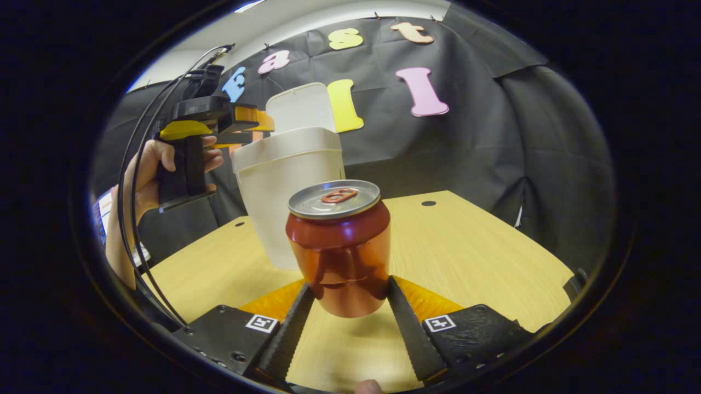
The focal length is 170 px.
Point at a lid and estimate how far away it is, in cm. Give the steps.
Location: (337, 198)
Edge pixels: (288, 207), (379, 192)
Size in the image = sqrt((379 - 288)**2 + (207 - 192)**2) = 92 px
Actual size ~ 5.3 cm
Distance = focal length * actual size / size in the image = 170 * 5.3 / 92 = 9.8 cm
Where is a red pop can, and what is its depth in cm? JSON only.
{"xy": [337, 229], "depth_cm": 8.3}
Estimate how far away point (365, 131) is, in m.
0.669
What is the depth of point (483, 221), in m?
0.360
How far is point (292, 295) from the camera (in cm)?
10.2
